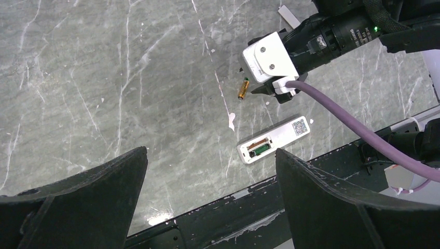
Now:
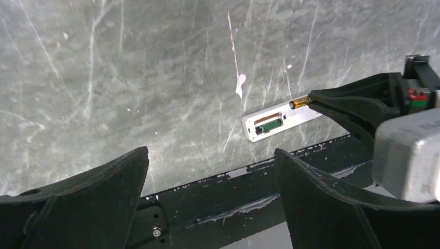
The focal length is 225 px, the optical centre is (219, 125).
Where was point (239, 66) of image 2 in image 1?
[229, 107]
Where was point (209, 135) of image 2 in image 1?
[213, 163]
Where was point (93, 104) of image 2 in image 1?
[121, 146]
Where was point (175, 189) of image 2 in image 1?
[190, 213]
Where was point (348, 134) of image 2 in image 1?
[329, 152]
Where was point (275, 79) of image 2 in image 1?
[258, 114]
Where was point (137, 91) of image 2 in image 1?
[154, 133]
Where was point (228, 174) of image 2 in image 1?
[232, 195]
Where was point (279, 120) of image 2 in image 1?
[267, 144]
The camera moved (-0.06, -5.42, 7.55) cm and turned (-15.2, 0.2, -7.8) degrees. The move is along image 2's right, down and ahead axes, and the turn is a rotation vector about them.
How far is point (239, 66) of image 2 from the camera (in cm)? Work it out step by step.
In image 1: (229, 107)
Lens distortion: small
With the camera's turn undone = (229, 107) rotated by (15.2, -0.2, 7.8) degrees = (235, 46)
Parallax in y = 46 - 66 = -20 px
Pixels from centre = 46 - 125 = -79 px
Depth = (focal length × move down - pixels from centre × move ahead) / parallax = (225 × (-5.42) - (-79) × 7.55) / (-20) = (-1219.5 - (-596.45)) / (-20) = -623.05 / (-20) = 31.2 cm
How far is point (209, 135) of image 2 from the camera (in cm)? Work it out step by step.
In image 1: (213, 163)
Lens distortion: small
With the camera's turn undone = (213, 163) rotated by (15.2, -0.2, 7.8) degrees = (211, 102)
Parallax in y = 102 - 135 = -33 px
Pixels from centre = 102 - 125 = -23 px
Depth = (focal length × move down - pixels from centre × move ahead) / parallax = (225 × (-5.42) - (-23) × 7.55) / (-33) = (-1219.5 - (-173.65)) / (-33) = -1045.85 / (-33) = 31.7 cm
